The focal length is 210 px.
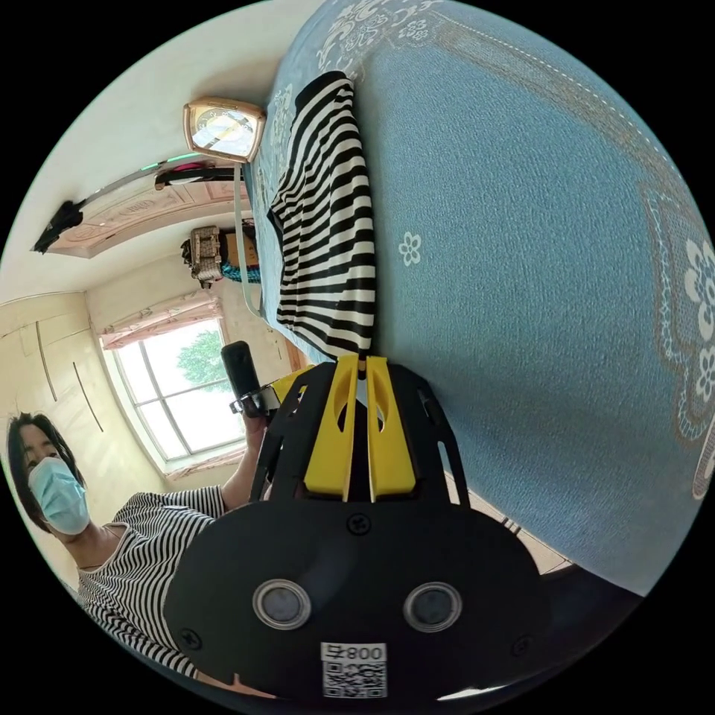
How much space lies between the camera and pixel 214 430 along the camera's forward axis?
3284 mm

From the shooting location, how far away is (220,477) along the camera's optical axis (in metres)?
3.215

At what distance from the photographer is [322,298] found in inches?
10.91

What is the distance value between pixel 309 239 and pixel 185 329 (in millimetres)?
3494

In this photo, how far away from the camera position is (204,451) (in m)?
3.272

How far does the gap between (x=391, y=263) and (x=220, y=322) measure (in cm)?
339.3

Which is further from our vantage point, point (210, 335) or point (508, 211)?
point (210, 335)

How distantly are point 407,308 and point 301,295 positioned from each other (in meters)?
0.238

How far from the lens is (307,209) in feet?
0.830

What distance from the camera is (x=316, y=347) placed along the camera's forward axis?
29.2 centimetres

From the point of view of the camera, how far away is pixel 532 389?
0.082 m

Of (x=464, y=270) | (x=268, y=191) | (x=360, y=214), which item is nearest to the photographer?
(x=464, y=270)

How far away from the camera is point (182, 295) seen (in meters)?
2.215

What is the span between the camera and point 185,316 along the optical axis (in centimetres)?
234.1

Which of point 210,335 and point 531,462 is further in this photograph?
point 210,335

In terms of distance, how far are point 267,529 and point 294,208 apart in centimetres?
39.9

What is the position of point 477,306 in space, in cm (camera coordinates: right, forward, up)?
(6.4, 10.2, 3.1)

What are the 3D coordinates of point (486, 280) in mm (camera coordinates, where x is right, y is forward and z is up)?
(66, 93, 43)

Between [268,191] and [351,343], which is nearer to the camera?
[351,343]

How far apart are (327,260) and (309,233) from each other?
7.5 centimetres

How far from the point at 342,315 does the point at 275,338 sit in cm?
337.1

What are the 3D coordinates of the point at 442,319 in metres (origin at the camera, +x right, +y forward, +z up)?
(0.052, 0.126, 0.028)

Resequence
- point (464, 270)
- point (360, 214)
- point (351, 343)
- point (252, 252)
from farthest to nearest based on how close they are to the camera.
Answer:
point (252, 252)
point (351, 343)
point (360, 214)
point (464, 270)
